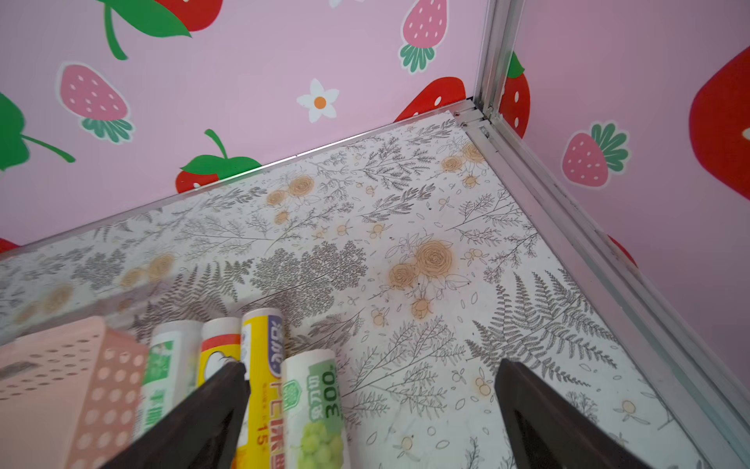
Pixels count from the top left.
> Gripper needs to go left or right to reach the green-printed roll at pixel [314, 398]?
Left
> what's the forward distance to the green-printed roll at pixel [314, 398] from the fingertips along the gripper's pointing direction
69 millimetres
